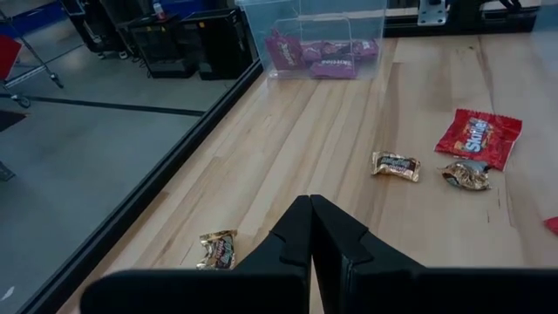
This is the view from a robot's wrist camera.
Pointing the fingers straight at the bin at <316, 35> calls for a shift of 48 millimeters to the right and 90 millimeters up.
To bring the tool in line with the red packet at <481, 135>, nudge it right.
For pointing at the purple packet at <283, 46>, the required shift in the wrist image is up.
Seen from the camera, the purple packet at <283, 46> lies at a depth of 497 millimeters.
The TCP must translate sideways to align with the purple packet at <283, 46>, by 6 millimeters to the left.
The approach-axis offset between the TCP and the bin at <316, 35> is 410 millimeters.
